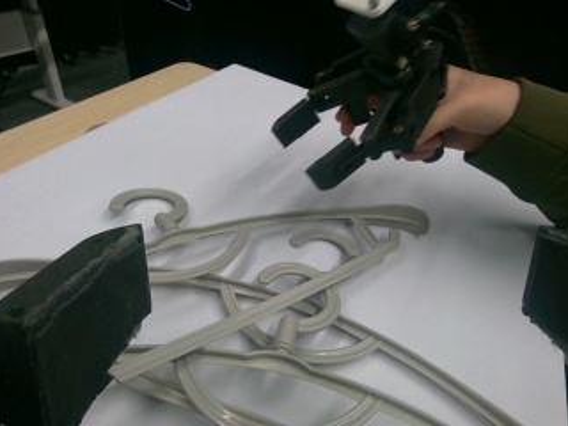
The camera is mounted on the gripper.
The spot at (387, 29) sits 0.25 metres from the camera.
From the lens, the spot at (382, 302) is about 0.30 metres away.
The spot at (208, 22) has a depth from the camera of 1.20 metres.
